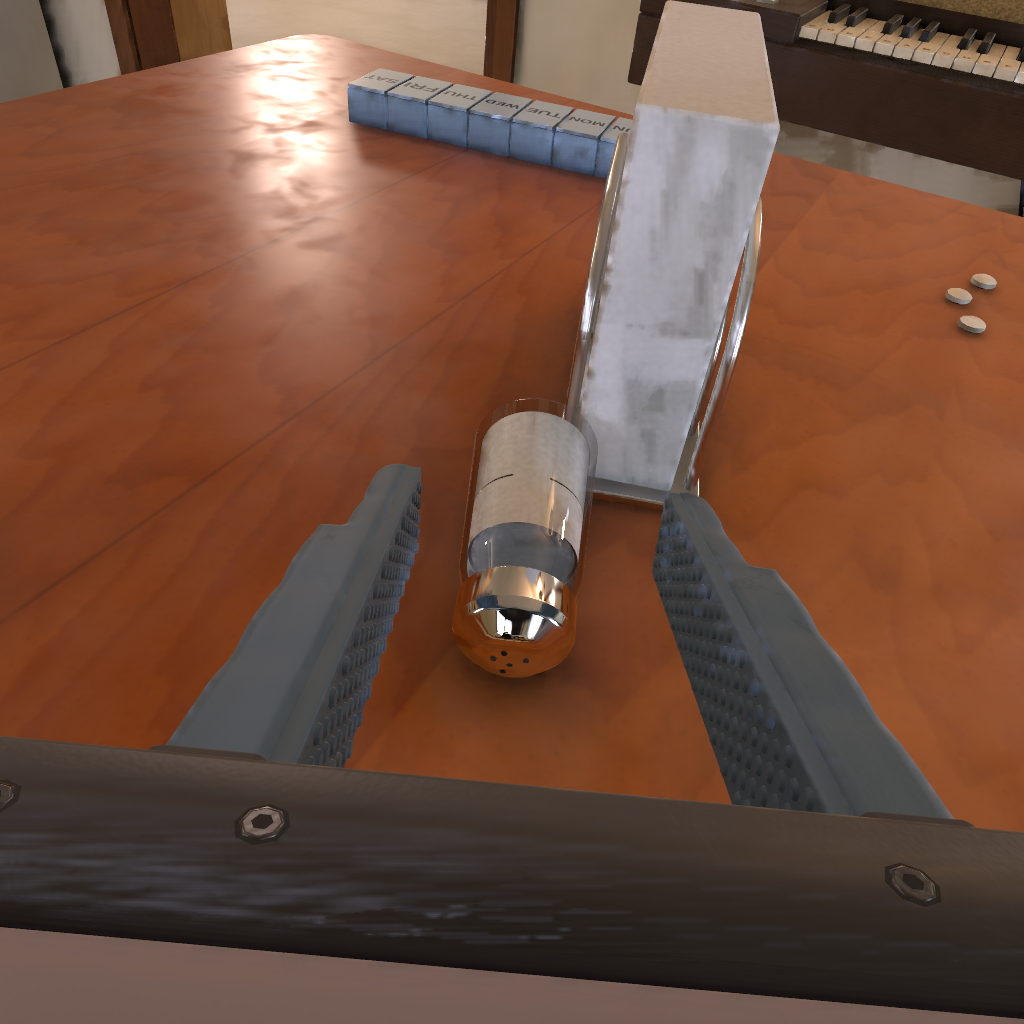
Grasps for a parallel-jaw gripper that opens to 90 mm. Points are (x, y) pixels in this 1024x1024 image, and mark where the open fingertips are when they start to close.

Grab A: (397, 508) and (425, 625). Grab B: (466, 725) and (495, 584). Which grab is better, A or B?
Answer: B

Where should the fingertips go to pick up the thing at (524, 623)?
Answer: [[372, 619], [652, 658]]

